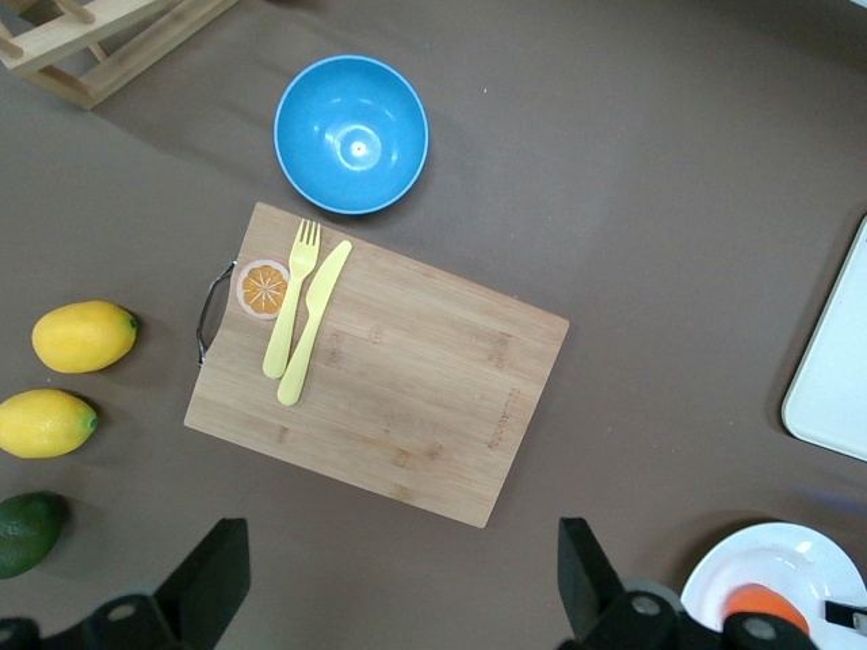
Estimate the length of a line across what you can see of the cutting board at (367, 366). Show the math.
Actual span ≈ 32.3 cm
Opposite edges: (225, 315), (527, 424)
Apparent span = √((527 − 225)² + (424 − 315)²) = 321 px
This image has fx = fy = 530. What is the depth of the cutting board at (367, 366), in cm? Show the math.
Depth = focal length × actual span / apparent span = 530 × 32.3 / 321 = 53.3 cm
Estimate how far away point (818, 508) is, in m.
0.584
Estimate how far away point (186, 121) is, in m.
0.504
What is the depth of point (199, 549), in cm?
13.0
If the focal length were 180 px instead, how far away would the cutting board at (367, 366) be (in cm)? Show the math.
Depth = focal length × actual span / apparent span = 180 × 32.3 / 321 = 18.1 cm
